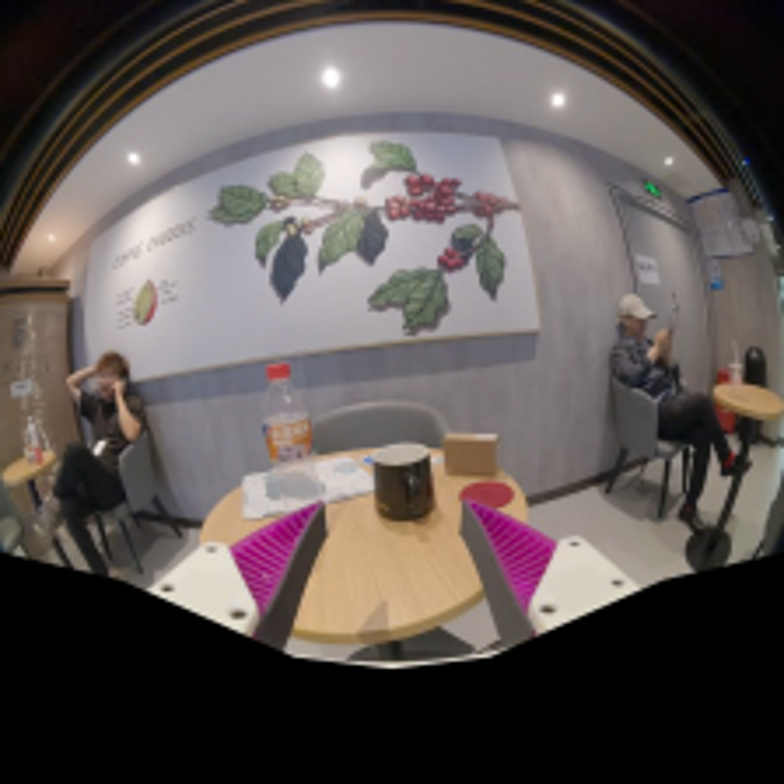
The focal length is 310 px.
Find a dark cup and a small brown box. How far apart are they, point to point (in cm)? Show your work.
Dark cup: pixel (400, 484), depth ≈ 41.8 cm
Small brown box: pixel (470, 453), depth ≈ 54.9 cm
Difference across the image ≈ 13.5 cm
Depth difference = 54.9 − 41.8 = 13.1 cm
Total distance = √(difference across the image² + depth difference²) = √(13.5² + 13.1²) = 18.8 cm
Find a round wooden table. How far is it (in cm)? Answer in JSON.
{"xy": [386, 579], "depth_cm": 30.4}
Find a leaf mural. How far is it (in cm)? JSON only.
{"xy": [351, 239], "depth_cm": 133.4}
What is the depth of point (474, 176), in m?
1.31
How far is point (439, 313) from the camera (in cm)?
141.6
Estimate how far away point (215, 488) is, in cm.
154.2
